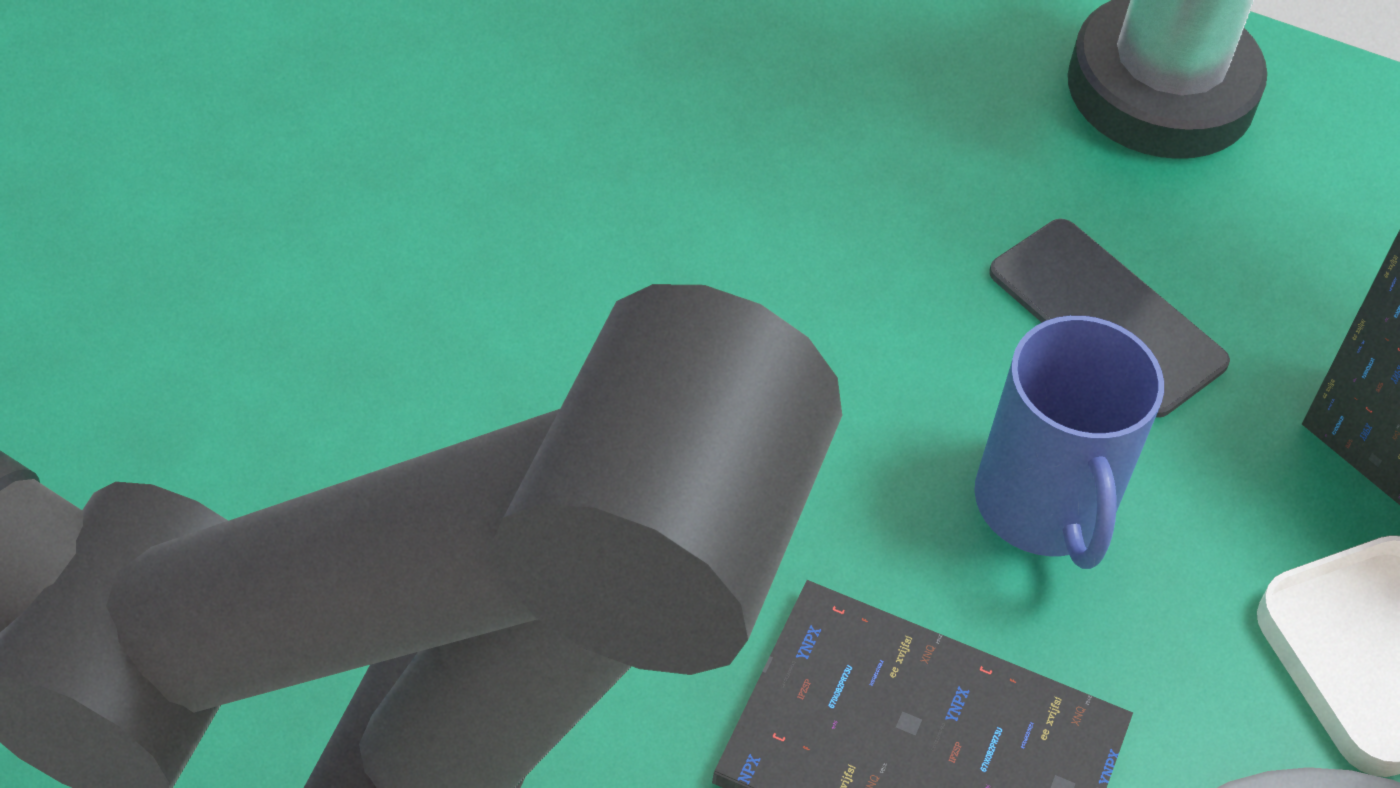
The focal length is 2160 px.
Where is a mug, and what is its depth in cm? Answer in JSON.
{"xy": [1058, 465], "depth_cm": 113.1}
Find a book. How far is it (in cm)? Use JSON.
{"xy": [909, 712], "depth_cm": 111.9}
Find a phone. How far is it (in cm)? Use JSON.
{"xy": [1111, 293], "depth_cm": 130.4}
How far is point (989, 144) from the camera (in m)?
1.381
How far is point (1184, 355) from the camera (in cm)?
127.9
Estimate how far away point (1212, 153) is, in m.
1.385
